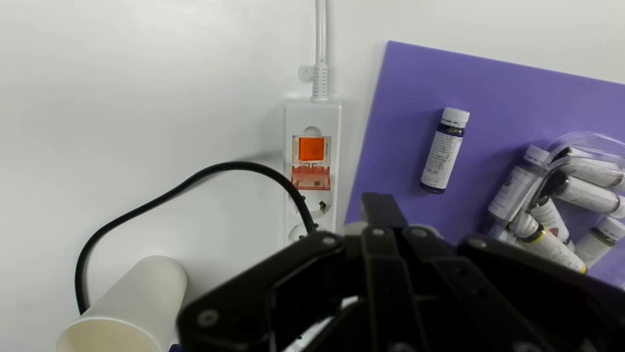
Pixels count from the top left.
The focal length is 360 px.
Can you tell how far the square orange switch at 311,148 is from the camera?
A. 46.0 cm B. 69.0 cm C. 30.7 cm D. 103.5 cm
C
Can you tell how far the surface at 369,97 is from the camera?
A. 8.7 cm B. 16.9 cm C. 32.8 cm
C
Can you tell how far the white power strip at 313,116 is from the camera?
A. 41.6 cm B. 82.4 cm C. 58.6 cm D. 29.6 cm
D
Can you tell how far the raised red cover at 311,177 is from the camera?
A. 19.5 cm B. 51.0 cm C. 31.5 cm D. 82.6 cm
C
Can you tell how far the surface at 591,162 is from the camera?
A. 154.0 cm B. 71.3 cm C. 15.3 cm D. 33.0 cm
D
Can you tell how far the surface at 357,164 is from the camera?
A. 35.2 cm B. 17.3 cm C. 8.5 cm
A
